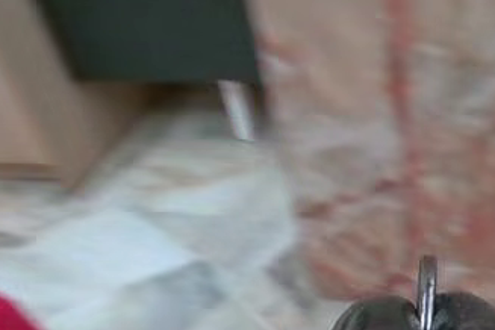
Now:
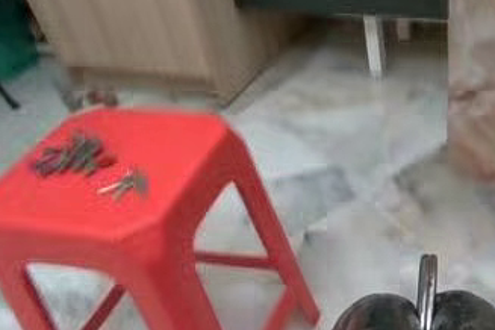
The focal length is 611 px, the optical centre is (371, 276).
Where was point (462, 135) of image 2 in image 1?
[318, 254]
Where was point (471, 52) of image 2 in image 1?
[311, 162]
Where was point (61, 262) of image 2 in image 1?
out of view
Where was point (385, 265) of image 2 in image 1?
out of view
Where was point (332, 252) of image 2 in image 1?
out of view
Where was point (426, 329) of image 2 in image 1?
on the gripper
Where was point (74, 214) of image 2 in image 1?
out of view
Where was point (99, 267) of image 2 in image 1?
out of view
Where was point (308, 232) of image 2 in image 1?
out of view
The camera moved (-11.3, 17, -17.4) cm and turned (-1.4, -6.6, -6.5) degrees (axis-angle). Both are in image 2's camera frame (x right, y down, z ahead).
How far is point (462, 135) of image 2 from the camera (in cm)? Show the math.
Same point in image 1: (318, 254)
Lens distortion: small
Corrected for the turn = (318, 254) rotated by (1.4, 6.6, 6.5) degrees = (392, 237)
Parallax in y = 237 - 135 = 102 px
Pixels from centre = 237 - 276 = -39 px
Depth = (focal length × move down - pixels from centre × move ahead) / parallax = (611 × 17 - (-39) × (-17.4)) / 102 = (10387 - 678.6) / 102 = 9708.4 / 102 = 95.2 cm
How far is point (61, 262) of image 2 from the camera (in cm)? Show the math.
Same point in image 1: out of view, so can't triangulate
Depth ≈ 69.9 cm
